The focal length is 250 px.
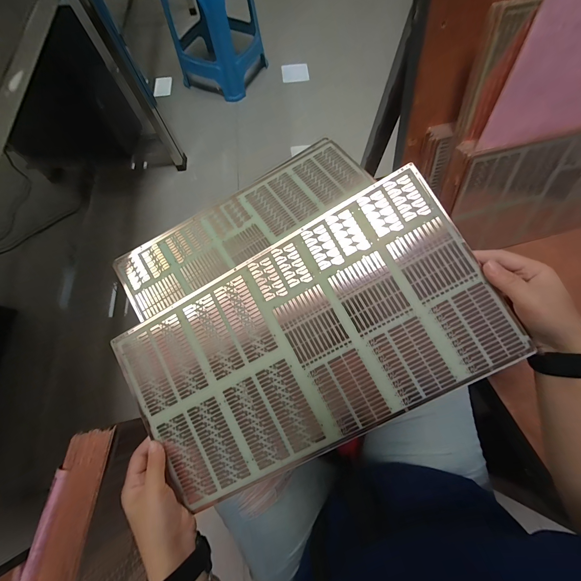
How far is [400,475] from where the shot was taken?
0.391 meters

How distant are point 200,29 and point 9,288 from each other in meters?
1.499

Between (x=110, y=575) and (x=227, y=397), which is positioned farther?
(x=110, y=575)

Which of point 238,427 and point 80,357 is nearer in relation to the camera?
point 238,427

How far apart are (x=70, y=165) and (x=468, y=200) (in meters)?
1.350

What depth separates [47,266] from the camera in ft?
3.476

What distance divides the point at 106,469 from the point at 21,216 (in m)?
1.205

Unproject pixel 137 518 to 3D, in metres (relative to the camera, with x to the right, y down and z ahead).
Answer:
(-0.168, 0.251, 0.278)

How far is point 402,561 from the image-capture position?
32.9 centimetres

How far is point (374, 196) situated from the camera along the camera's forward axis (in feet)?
1.000

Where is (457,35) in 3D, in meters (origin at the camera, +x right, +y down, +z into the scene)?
(0.275, -0.421, 0.417)

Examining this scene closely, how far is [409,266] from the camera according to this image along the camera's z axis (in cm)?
29.4

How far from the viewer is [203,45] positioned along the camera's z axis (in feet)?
4.430

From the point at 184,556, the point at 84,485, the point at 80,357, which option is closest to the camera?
the point at 184,556

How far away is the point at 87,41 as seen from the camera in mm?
791

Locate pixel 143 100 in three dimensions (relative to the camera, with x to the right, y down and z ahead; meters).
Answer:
(-0.500, -0.647, 0.861)

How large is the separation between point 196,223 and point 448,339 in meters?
0.413

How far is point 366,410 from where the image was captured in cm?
29.1

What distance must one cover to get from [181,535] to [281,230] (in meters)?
0.415

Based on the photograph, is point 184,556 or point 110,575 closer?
point 184,556

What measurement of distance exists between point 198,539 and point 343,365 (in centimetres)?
26.2

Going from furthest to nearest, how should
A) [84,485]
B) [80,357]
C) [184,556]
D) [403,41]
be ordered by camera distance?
[80,357]
[403,41]
[84,485]
[184,556]

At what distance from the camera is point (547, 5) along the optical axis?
0.355 m
